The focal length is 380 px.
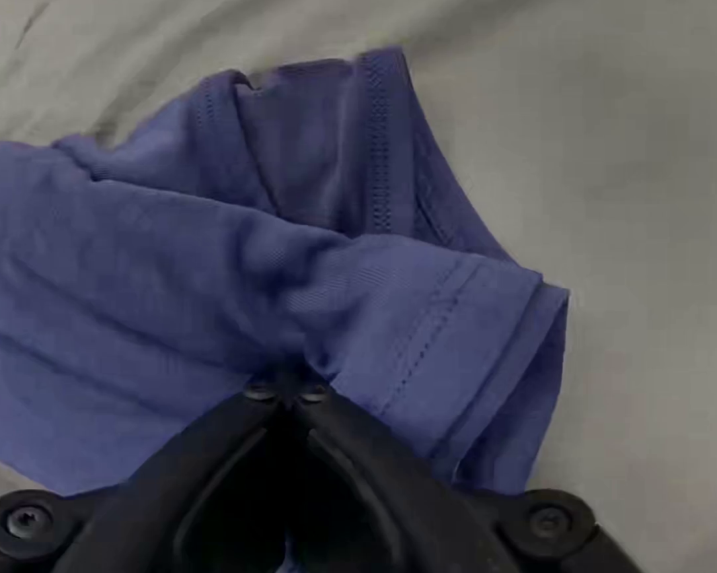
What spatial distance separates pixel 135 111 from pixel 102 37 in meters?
0.087

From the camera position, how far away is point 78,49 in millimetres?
163

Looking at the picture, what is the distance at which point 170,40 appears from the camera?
139 mm

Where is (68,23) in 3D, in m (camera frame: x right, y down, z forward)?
(-0.216, -0.192, 0.173)

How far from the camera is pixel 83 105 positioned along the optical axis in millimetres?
153

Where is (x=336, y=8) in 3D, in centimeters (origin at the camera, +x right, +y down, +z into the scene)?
(-0.5, -10.8, 12.0)

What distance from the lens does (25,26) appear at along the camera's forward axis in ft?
0.657

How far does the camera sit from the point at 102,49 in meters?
0.155

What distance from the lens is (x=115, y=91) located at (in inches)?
5.74

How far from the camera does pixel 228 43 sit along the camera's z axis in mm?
130

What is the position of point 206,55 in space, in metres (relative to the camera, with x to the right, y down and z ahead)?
(-0.065, -0.100, 0.132)

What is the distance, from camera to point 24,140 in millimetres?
168

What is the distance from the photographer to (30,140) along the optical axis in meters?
0.166
